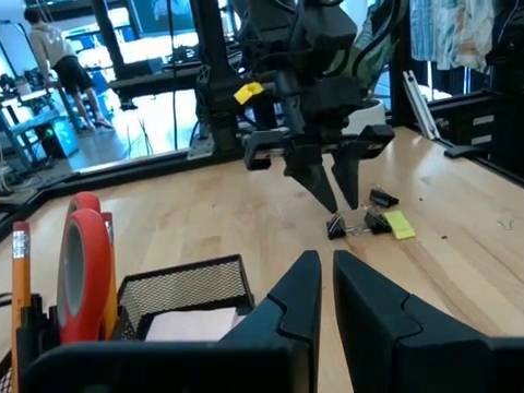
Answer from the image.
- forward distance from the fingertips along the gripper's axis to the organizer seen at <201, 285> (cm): 18.1
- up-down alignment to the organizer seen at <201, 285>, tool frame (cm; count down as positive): 12.9
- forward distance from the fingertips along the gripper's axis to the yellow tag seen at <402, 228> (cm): 25.1
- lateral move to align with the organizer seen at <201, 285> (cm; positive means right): -9.2
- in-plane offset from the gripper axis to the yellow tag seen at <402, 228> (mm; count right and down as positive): 110, 103
